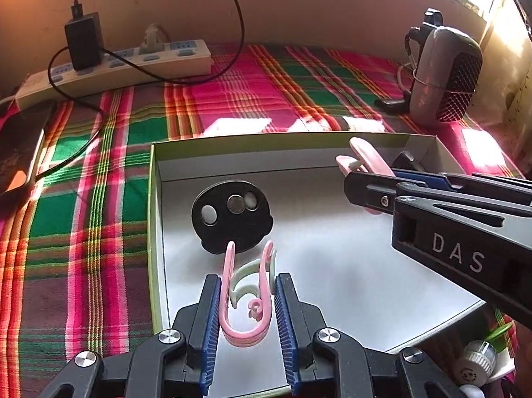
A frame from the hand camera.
**After rotating the image 180 degrees, would the power strip @ x=187, y=57 be shown lower than the round black key fob @ x=230, y=211?**
yes

**If I tell someone to run a cable straight from the camera to one object, which needs more cable, the round black key fob @ x=230, y=211 or the power strip @ x=187, y=57?**
the power strip

**If you moved straight from the lens to each object at the same pace, which trip, to the round black key fob @ x=230, y=211 or the power strip @ x=187, y=57, would be quicker?**
the round black key fob

